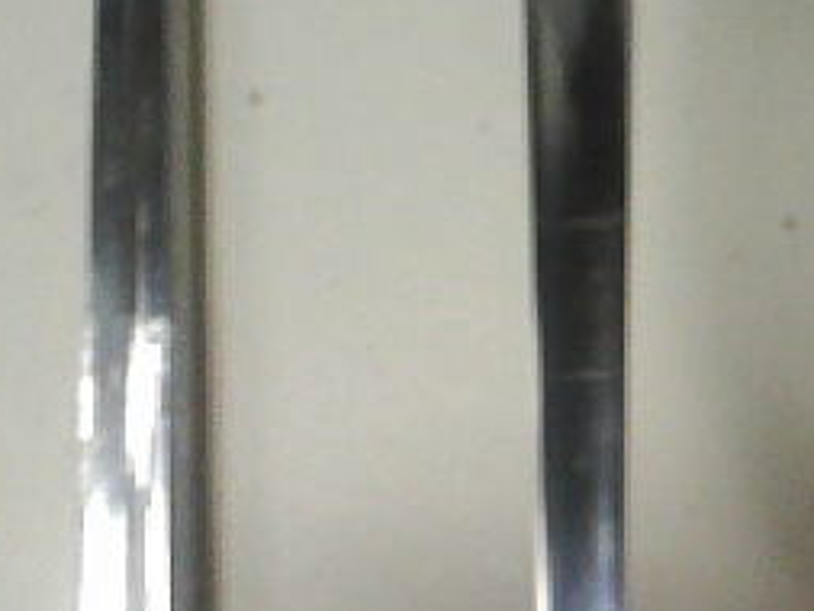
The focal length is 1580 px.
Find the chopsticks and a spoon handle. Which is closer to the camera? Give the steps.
Chopsticks: pixel (139, 445), depth ≈ 16.1 cm
Spoon handle: pixel (580, 313), depth ≈ 11.5 cm
Compare the depths: 11.5 < 16.1
Closer to the camera: spoon handle
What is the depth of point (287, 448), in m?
0.157
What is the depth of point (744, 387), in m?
0.145
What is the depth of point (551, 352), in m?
0.116
